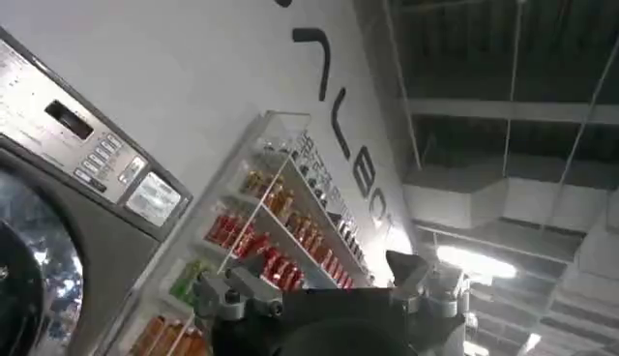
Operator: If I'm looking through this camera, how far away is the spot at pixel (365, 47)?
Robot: 325cm
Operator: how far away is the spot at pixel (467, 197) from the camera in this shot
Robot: 466cm
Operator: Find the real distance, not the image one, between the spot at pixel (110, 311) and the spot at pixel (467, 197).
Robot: 481cm
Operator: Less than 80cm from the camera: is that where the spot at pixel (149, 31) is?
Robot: Nope
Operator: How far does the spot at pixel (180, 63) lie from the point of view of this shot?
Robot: 160cm
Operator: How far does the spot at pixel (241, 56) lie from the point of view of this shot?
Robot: 192cm
